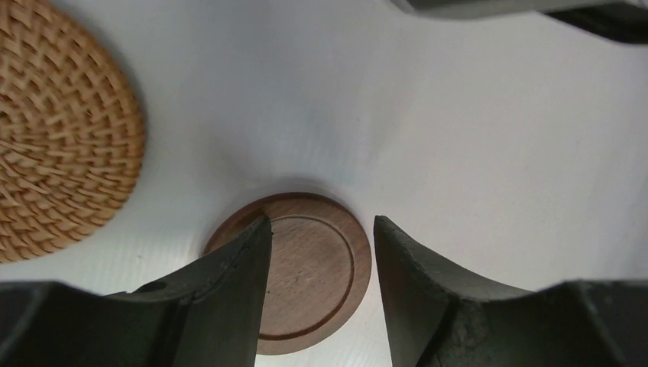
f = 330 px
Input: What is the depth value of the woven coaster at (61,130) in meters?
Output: 0.118 metres
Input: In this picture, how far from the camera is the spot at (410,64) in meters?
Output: 0.162 metres
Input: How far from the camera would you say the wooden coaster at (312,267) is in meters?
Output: 0.167 metres
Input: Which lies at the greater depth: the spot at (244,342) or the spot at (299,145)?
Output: the spot at (299,145)
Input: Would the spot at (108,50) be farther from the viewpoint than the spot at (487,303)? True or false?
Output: true
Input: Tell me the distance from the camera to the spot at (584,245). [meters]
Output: 0.253 metres
